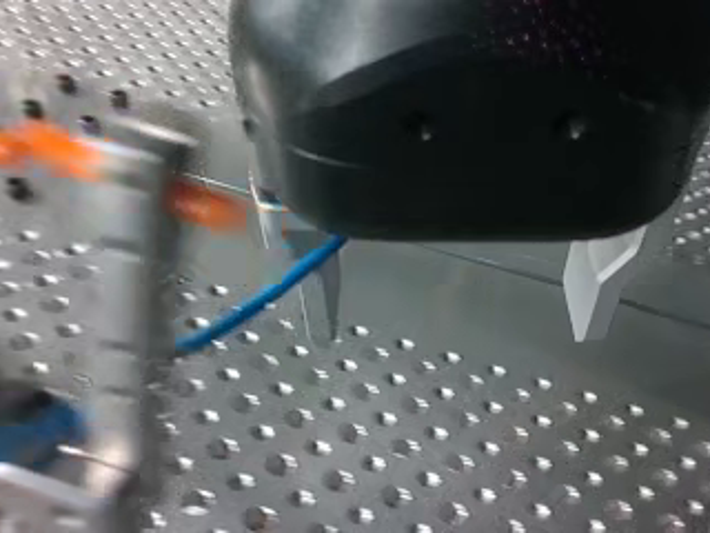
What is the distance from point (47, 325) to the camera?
0.253 metres

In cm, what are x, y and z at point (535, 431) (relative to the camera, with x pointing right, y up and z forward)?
(7.0, -6.4, 25.4)

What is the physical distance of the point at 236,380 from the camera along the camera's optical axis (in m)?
0.249

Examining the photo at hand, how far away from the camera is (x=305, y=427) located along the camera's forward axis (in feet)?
0.784

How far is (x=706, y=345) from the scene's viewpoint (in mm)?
312

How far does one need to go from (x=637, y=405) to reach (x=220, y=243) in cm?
19.2

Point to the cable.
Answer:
[260, 298]

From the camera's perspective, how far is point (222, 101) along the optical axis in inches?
15.69

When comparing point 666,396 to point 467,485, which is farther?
point 666,396

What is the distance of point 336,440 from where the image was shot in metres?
0.237

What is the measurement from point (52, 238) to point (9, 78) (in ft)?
0.443

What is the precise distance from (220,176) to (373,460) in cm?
17.4

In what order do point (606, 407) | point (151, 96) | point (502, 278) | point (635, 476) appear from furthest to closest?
point (151, 96) > point (502, 278) > point (606, 407) > point (635, 476)

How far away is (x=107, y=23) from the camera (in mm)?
442

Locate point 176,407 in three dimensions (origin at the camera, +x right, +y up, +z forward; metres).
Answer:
(-0.061, -0.048, 0.235)

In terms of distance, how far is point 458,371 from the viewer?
27.2 centimetres

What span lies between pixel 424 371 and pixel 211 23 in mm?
314

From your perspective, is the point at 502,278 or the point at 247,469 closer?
the point at 247,469
